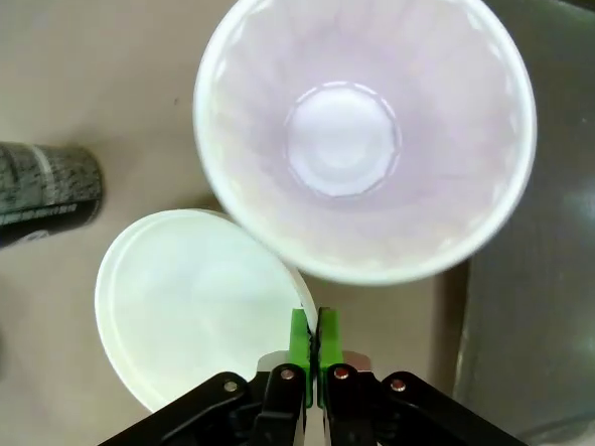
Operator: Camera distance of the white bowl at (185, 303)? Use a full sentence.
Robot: The distance from the camera to the white bowl at (185, 303) is 18.4 centimeters.
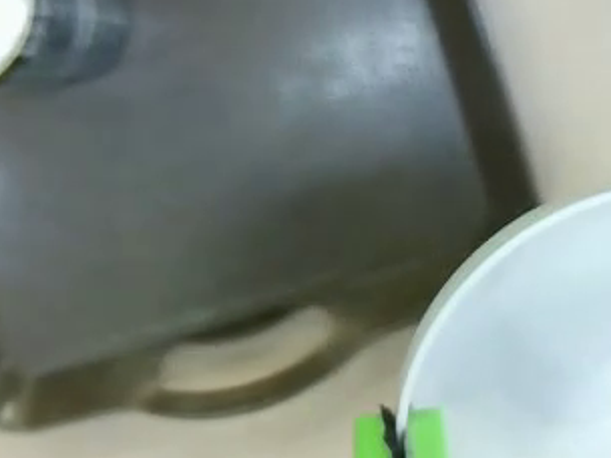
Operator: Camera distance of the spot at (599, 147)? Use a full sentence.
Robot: The distance from the camera to the spot at (599, 147) is 33.0 centimeters.
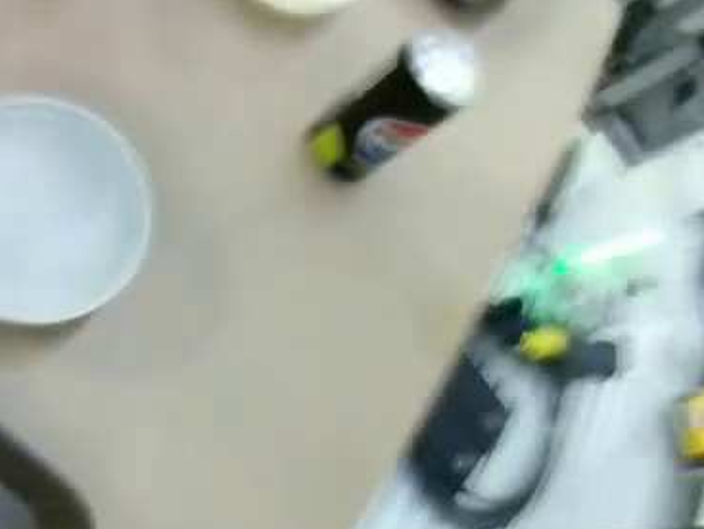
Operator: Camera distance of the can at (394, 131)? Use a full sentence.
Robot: The distance from the camera to the can at (394, 131) is 33.4 centimeters.
